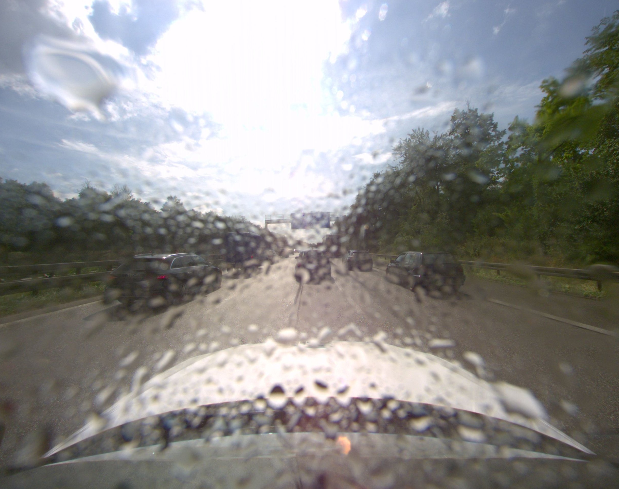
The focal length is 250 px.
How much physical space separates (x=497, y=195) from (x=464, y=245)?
4783mm

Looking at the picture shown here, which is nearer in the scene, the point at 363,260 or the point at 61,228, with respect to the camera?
the point at 363,260

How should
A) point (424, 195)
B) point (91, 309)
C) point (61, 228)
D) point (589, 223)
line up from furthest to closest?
point (61, 228) > point (424, 195) > point (589, 223) > point (91, 309)

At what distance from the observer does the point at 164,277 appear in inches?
256

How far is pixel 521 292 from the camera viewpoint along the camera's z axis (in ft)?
26.9

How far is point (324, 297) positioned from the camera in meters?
7.57

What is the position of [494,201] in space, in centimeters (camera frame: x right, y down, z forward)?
(1692, -390, 2271)

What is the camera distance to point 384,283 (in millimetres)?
10431

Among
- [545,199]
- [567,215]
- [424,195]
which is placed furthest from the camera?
[424,195]

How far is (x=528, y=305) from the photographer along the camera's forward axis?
20.4 feet

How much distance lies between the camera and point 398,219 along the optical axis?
47.4 metres

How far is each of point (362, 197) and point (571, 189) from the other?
39.8 metres

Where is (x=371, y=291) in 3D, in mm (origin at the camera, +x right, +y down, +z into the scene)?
(2134, 1621, 8492)

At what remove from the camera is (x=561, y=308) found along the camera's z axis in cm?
589

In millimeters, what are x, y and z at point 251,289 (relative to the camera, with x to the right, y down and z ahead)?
(-2220, 1719, 9520)

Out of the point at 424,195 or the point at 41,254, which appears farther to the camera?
the point at 41,254

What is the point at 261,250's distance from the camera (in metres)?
17.9

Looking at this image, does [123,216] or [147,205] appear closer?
[147,205]

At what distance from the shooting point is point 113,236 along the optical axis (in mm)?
68170

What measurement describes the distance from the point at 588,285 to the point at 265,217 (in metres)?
47.3

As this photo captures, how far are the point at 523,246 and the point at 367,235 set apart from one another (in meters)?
45.7

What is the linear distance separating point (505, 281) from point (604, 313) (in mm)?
5347

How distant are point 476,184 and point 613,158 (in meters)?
11.2
